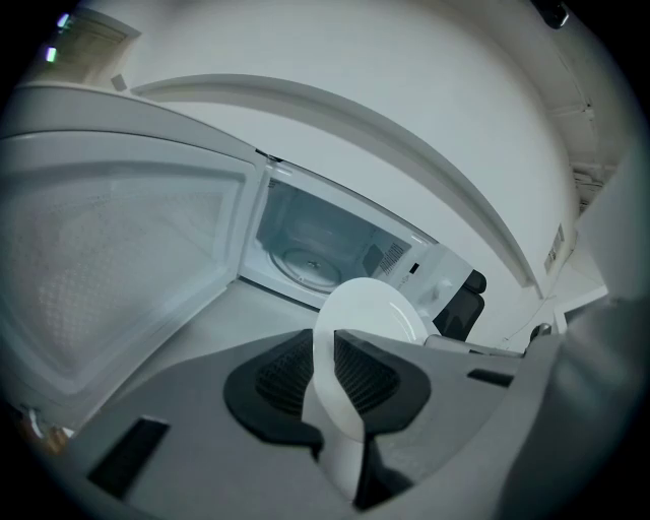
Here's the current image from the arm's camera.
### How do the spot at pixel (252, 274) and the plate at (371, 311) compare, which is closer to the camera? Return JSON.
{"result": "plate at (371, 311)"}

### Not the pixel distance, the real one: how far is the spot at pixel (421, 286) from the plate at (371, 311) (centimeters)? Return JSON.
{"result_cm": 17.0}

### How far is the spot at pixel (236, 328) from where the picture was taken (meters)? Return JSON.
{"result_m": 0.215}

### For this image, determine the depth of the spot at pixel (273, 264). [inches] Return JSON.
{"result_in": 12.9}

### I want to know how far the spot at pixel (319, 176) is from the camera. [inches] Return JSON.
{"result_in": 8.8}

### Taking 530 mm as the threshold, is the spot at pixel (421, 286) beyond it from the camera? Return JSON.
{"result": false}

